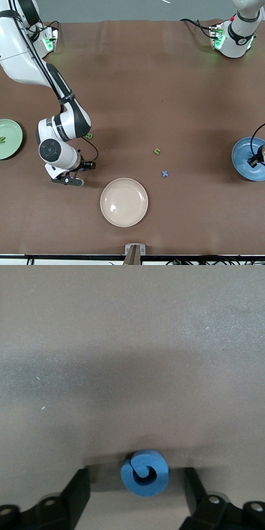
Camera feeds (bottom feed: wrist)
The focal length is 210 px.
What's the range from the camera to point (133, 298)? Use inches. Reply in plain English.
Point (133, 298) sits 5in from the camera.
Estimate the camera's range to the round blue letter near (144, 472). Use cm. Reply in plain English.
The round blue letter near (144, 472) has a depth from the camera of 14cm.
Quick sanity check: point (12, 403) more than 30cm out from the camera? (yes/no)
no
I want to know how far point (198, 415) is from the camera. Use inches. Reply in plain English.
Measured from the camera, point (198, 415) is 5in away.
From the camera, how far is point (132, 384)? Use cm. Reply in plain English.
From the viewpoint of this photo, point (132, 384) is 14cm away.
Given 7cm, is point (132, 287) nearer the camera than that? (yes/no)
no
